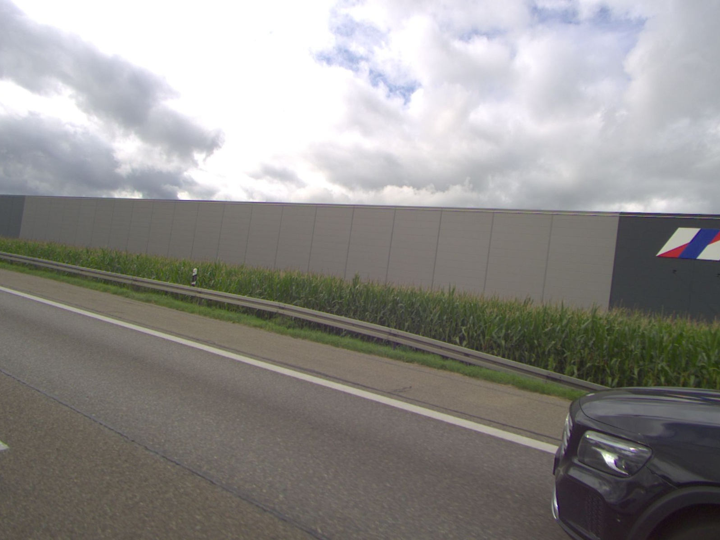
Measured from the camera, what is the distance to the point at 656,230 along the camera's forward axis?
157 feet

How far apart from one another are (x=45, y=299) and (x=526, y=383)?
39.2 ft

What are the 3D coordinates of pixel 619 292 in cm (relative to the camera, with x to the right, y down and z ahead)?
(2955, 246, 4921)

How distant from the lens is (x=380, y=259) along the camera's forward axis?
66290 mm

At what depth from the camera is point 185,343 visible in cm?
814

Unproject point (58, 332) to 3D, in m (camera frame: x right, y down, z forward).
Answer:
(-5.04, 1.01, 7.67)

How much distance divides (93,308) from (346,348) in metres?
6.24

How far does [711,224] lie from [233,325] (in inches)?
2068

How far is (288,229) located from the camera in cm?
7656

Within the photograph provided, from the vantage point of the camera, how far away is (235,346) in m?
8.50

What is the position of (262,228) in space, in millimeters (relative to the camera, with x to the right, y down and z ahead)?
(-17249, -7043, 79924)

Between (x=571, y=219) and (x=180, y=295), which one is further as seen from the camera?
(x=571, y=219)

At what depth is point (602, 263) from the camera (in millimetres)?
50458

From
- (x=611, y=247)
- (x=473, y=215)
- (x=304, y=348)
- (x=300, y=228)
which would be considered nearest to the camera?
(x=304, y=348)

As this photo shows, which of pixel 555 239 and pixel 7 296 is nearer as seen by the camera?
pixel 7 296

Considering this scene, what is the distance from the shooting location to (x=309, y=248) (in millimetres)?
73692

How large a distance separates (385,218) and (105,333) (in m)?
59.8

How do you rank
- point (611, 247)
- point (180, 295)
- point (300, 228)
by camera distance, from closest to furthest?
point (180, 295)
point (611, 247)
point (300, 228)

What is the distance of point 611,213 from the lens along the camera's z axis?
5050 cm

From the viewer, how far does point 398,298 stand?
45.6 feet

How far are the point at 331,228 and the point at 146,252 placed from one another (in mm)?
51015

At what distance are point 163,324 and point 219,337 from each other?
5.45 feet
